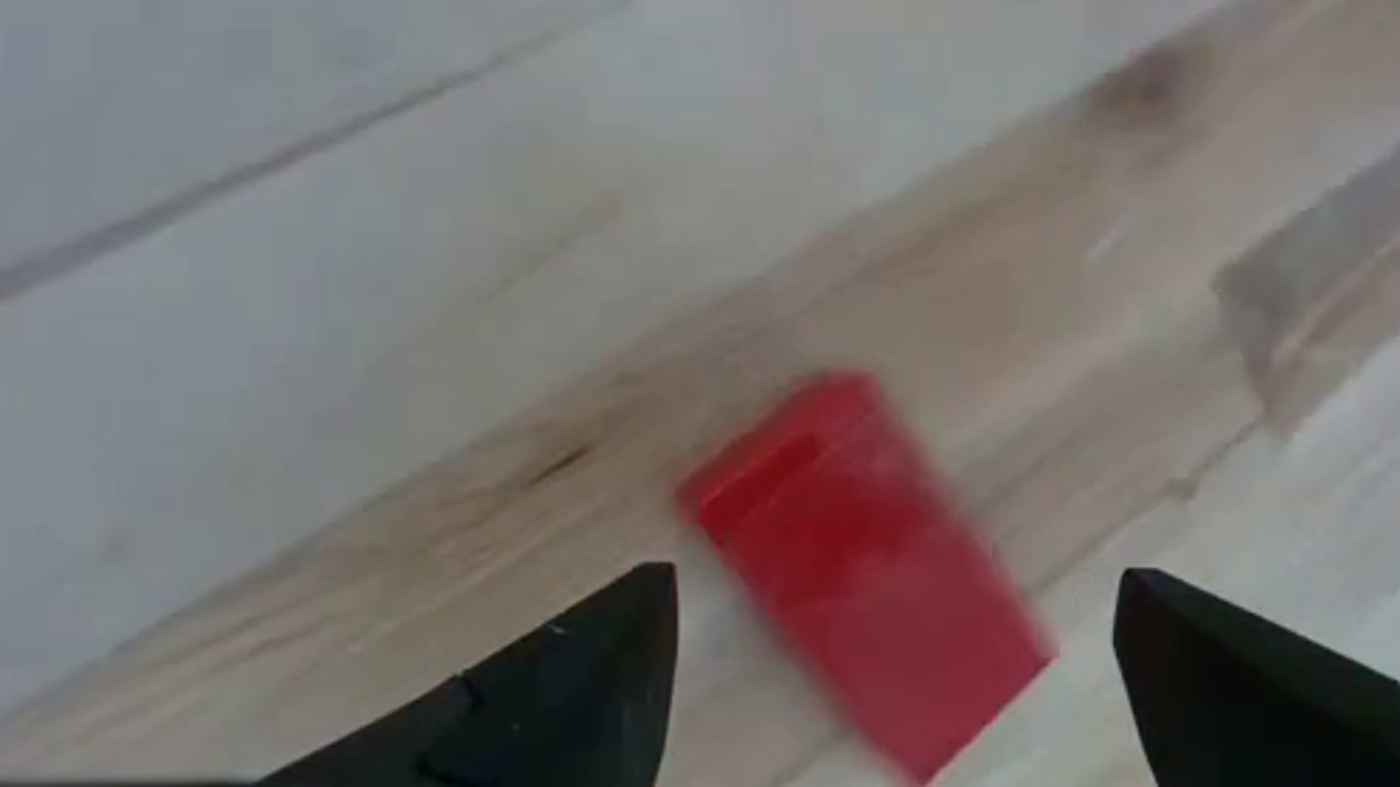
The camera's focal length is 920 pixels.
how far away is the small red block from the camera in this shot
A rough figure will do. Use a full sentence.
The distance between the lens and the small red block is 6 inches.
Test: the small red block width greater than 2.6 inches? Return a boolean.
False
